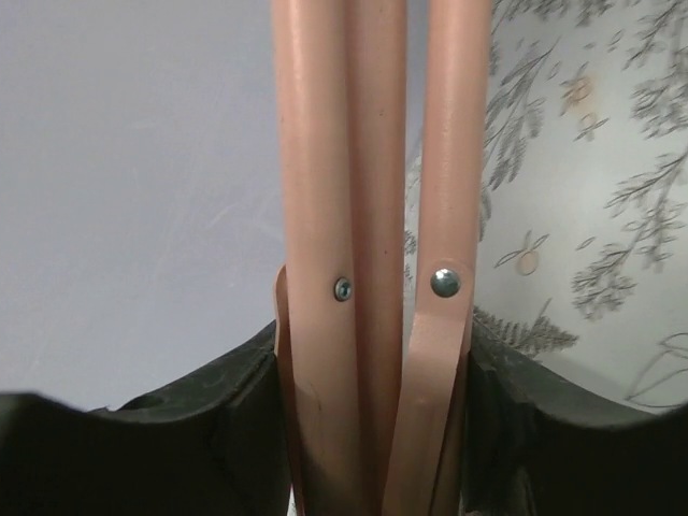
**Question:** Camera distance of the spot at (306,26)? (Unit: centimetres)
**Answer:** 7.6

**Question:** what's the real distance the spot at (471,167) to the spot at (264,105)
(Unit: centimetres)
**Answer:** 15.5

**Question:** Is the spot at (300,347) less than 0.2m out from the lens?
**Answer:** Yes.

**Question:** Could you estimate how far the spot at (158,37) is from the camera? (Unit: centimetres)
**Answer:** 19.0

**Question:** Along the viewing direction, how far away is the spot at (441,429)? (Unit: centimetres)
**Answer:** 9.4

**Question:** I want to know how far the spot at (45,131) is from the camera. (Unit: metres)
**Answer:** 0.187

